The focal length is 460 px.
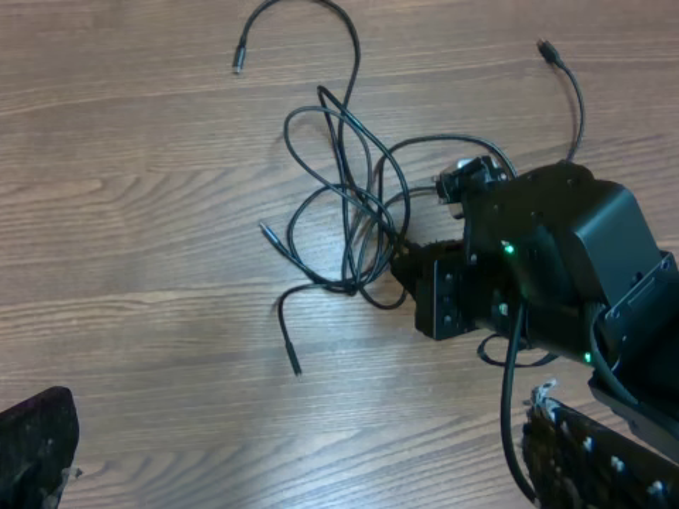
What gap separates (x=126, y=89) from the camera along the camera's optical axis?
1.587 ft

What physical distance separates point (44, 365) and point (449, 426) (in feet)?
1.359

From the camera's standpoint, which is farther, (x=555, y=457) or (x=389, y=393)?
(x=389, y=393)

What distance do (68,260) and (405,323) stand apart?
1.163ft

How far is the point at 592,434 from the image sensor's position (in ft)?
0.257

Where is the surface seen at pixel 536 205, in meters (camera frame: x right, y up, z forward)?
(0.101, 0.025, 0.244)

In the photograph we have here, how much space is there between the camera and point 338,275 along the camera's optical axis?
48.7 centimetres

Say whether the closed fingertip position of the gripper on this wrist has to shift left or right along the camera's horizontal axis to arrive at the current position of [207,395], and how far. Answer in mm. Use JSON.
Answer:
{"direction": "left", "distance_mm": 125}

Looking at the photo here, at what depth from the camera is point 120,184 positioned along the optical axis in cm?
46.9

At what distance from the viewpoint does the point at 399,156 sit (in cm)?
51.4

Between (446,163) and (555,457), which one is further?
(446,163)

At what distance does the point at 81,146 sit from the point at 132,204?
8.5 centimetres

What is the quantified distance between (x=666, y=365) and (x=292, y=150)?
1.245 feet

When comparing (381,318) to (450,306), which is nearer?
(450,306)

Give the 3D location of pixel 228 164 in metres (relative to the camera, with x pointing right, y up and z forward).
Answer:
(-0.120, 0.097, 0.487)

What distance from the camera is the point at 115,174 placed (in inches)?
18.49

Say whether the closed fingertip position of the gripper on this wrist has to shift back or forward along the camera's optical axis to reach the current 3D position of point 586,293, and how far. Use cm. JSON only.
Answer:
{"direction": "forward", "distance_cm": 14.6}

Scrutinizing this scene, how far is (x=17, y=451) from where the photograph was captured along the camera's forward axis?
0.238ft

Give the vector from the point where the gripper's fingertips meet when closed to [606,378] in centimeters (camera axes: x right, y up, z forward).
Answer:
(14.3, -2.9, 14.8)

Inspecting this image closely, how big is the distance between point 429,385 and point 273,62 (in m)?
0.389

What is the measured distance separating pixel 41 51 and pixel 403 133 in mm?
408

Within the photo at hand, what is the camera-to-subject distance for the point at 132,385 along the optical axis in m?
0.444

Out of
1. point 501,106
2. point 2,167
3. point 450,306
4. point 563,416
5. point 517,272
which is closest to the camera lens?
point 563,416

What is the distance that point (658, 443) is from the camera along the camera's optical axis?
23.0cm

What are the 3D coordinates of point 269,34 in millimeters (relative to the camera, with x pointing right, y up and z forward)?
(-80, 249, 514)

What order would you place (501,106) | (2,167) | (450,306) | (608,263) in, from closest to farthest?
(608,263) < (450,306) < (2,167) < (501,106)

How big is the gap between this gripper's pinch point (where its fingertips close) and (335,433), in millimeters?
398
